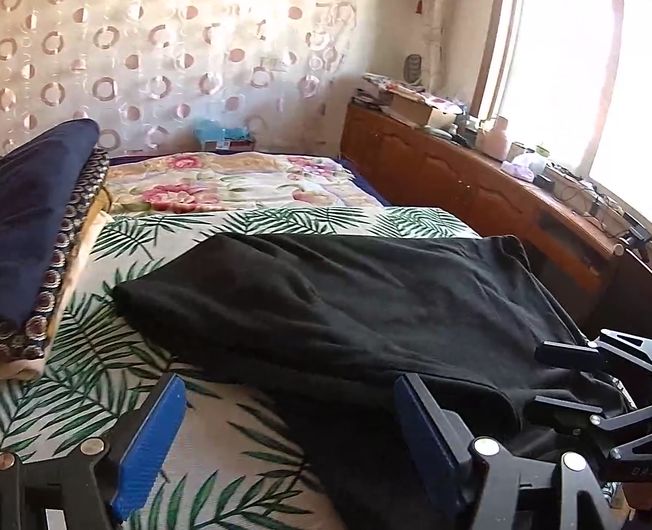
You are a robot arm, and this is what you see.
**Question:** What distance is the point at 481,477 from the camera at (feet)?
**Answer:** About 0.2 feet

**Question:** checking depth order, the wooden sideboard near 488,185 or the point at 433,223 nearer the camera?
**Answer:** The point at 433,223

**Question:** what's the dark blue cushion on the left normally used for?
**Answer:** it's normally used for resting your head or leaning on.

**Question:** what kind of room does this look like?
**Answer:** a bedroom

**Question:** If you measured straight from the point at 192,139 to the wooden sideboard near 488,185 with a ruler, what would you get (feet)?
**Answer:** About 5.3 feet

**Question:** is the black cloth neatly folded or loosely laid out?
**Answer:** it's loosely laid out with wrinkles in it.

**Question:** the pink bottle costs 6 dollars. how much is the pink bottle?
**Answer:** the pink bottle is 6 dollars.

